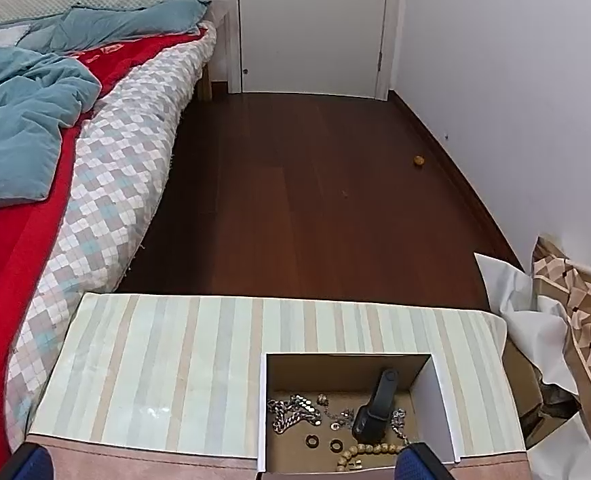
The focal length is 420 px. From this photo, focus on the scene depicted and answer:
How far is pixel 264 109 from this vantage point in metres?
2.17

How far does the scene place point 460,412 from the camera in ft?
1.41

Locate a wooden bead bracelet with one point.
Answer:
[360,449]

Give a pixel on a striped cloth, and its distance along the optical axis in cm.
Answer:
(165,366), 43.7 cm

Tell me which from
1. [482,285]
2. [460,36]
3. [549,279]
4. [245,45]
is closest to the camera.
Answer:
[549,279]

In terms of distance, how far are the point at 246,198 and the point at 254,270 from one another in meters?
0.37

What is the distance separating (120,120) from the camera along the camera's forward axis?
33.80 inches

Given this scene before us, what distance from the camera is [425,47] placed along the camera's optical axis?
73.67 inches

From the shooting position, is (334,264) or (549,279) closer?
(549,279)

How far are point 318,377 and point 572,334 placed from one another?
780 millimetres

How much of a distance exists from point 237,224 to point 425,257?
62.8 cm

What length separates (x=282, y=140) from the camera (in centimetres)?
188.2

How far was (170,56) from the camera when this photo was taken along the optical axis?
132.5cm

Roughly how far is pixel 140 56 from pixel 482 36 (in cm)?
124.5

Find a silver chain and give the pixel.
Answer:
(290, 415)

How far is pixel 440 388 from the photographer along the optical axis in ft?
1.22

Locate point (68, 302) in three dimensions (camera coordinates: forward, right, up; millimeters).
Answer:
(471, -289, -72)

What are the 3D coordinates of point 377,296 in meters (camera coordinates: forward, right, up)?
(1.180, 0.238, -0.156)

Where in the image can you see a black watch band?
[375,407]

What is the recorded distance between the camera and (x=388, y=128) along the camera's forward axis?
6.938 ft

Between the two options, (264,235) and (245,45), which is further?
(245,45)
